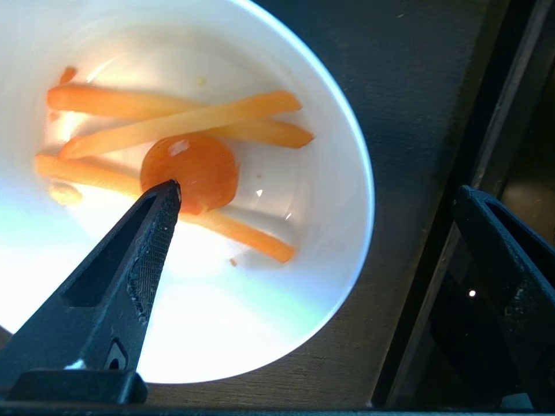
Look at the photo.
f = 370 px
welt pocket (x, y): Not found
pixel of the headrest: Can't see any headrest
scraps in view: Yes
